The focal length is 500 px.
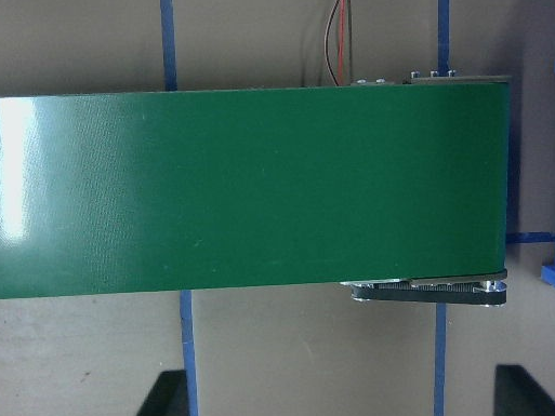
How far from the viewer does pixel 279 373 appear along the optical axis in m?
0.479

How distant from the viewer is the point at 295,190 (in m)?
0.378

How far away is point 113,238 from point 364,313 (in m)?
0.235

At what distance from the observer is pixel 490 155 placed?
1.236 ft

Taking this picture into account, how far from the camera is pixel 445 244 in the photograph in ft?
1.270

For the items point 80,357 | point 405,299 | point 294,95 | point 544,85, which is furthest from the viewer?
point 80,357

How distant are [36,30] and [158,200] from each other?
185 millimetres

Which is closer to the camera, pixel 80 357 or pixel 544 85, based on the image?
pixel 544 85

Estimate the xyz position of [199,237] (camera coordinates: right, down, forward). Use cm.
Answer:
(-5.8, 2.2, 38.2)

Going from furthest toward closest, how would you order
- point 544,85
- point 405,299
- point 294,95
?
point 544,85, point 405,299, point 294,95

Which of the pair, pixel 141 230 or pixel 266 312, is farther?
pixel 266 312

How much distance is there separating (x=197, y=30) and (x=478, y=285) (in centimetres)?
31.3

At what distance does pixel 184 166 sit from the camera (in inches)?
14.72

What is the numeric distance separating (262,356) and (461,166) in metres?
0.249

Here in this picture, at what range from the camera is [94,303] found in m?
0.463

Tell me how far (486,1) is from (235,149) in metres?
0.258

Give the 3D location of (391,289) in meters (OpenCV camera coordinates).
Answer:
(0.092, 0.066, 0.407)

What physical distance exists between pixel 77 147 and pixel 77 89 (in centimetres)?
8.6

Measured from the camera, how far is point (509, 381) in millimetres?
133

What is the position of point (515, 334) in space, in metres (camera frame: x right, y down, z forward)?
(0.230, 0.122, 0.479)

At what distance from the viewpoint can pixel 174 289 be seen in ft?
1.264

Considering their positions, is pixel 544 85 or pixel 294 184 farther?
pixel 544 85

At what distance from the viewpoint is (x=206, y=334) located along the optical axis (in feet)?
1.543
